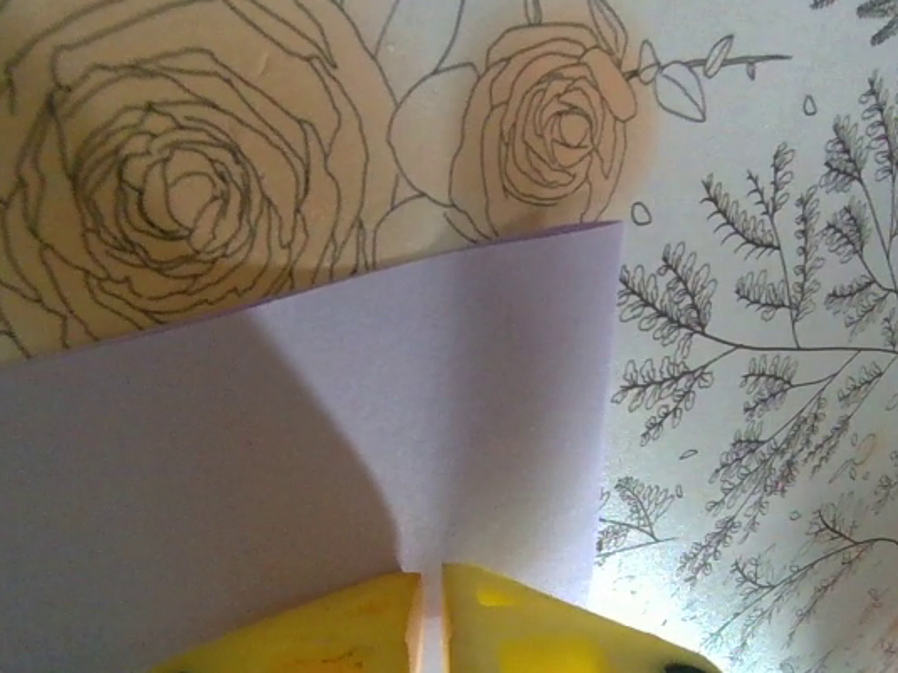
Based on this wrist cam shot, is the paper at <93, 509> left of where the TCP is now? yep
